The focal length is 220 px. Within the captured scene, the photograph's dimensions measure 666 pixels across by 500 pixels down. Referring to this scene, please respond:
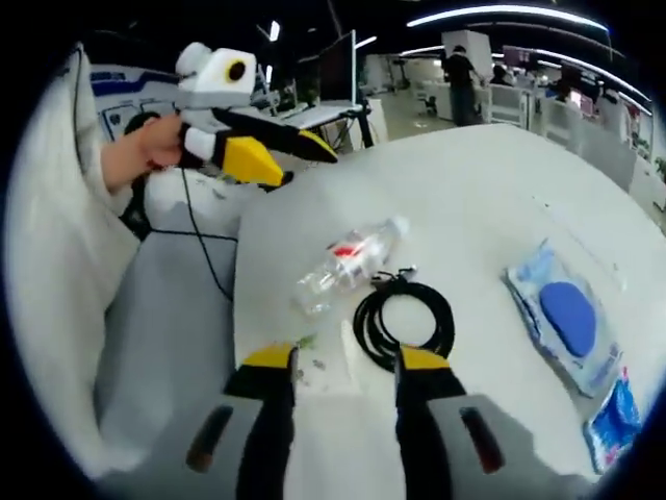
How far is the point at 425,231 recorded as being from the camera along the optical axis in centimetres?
31.8

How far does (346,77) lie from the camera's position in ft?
1.563

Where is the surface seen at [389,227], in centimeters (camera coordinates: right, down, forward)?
(6.1, -3.3, 28.2)

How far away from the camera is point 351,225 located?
37.1cm

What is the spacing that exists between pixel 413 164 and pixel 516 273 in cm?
38.1

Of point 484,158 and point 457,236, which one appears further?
point 484,158

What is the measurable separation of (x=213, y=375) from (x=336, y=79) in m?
0.796

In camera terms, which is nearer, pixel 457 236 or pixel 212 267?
pixel 457 236

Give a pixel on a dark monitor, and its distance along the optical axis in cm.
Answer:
(338, 68), 49.1 cm

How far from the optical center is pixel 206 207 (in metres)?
0.650

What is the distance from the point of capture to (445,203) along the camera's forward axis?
1.169ft

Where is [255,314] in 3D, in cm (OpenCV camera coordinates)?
(-12.4, 8.6, 28.2)

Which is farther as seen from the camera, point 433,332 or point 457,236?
point 457,236

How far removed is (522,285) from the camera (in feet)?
0.648

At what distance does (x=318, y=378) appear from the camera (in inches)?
6.02

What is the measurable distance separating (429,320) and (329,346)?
0.394ft

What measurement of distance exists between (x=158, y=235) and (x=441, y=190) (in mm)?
530

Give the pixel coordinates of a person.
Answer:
[459, 68]

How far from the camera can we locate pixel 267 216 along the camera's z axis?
471 millimetres
